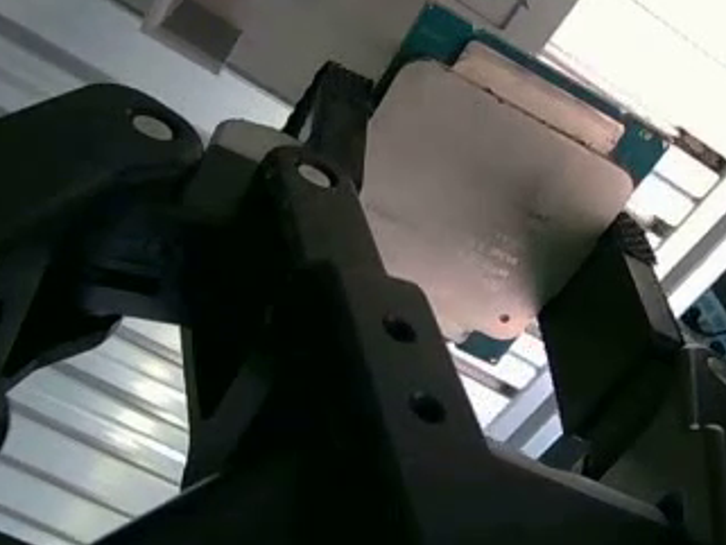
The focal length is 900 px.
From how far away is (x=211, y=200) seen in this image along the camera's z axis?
0.11 m

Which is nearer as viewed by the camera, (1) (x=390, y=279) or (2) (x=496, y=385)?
(1) (x=390, y=279)

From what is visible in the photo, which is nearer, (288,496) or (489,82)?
(288,496)

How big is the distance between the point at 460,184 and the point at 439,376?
6.2 cm

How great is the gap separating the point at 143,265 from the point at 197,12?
271 millimetres

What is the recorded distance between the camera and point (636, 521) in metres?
0.09

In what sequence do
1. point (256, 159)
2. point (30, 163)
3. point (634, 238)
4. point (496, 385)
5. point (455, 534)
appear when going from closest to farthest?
1. point (455, 534)
2. point (30, 163)
3. point (256, 159)
4. point (634, 238)
5. point (496, 385)

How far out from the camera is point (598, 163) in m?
0.14

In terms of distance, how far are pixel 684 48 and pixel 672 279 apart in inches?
4.60

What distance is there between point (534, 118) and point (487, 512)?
7.8 cm

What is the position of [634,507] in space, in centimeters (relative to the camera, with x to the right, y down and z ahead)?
(2.8, 2.5, 9.3)

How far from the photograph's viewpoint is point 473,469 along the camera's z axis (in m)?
0.08

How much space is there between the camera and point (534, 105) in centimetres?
13.5

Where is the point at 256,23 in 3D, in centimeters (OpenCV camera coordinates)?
(-4.3, -10.2, 36.4)

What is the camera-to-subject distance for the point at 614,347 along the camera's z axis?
13.5 centimetres

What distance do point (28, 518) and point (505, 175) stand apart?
0.49 metres

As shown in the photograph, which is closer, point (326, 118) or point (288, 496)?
point (288, 496)

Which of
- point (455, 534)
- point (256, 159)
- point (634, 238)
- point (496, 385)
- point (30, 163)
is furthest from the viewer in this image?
point (496, 385)

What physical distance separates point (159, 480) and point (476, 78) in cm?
43.8

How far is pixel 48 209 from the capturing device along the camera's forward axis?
0.294ft

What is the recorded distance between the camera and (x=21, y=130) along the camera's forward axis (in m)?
0.10

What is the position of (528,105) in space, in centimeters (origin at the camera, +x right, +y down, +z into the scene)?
(2.5, -2.6, 13.5)

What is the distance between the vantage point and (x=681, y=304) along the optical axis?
43.3 centimetres
